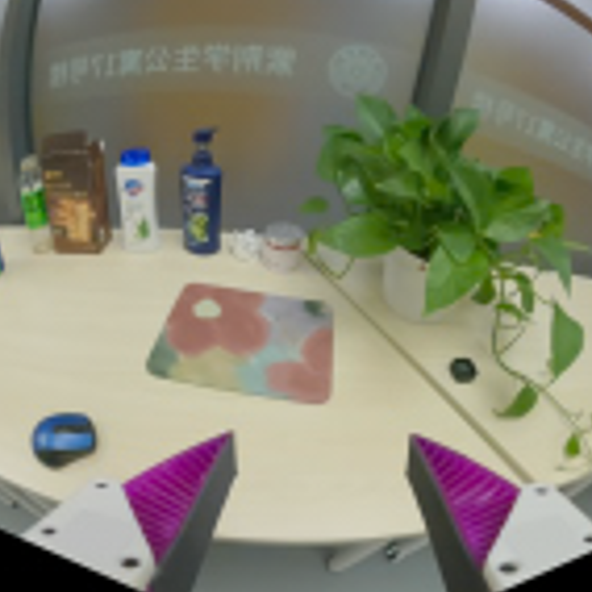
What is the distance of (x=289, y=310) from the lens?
1.965 feet

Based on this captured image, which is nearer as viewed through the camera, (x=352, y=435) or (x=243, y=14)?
(x=352, y=435)

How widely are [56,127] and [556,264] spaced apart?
104.3 centimetres

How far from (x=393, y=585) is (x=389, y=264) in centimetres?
97.2

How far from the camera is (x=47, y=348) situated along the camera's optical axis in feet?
1.515

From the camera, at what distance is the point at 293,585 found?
31.93 inches

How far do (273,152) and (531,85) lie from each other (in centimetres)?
65.0

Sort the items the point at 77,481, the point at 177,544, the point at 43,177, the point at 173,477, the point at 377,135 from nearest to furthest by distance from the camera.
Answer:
1. the point at 177,544
2. the point at 173,477
3. the point at 77,481
4. the point at 377,135
5. the point at 43,177

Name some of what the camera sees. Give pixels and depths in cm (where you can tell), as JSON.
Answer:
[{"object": "small white bottle", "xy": [139, 193], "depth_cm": 60.5}, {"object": "pale desk", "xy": [22, 348], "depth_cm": 44.9}, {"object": "mouse mat", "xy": [252, 343], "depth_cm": 53.0}, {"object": "dark blue bottle", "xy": [202, 185], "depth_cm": 60.3}, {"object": "glass wall", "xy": [273, 6]}, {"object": "brown box", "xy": [72, 189], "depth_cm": 56.7}]

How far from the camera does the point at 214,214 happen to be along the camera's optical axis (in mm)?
647

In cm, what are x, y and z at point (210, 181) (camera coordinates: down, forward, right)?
(-19.8, 60.1, -15.0)

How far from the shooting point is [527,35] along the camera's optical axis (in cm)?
53.8

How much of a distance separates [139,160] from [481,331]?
27.48 inches

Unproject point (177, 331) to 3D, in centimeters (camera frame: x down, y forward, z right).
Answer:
(5.2, 52.8, -17.9)

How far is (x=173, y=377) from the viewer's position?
0.462 metres

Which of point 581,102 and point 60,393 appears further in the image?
point 581,102

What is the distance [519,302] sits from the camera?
70.8cm

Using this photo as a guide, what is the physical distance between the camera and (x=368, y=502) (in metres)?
0.358
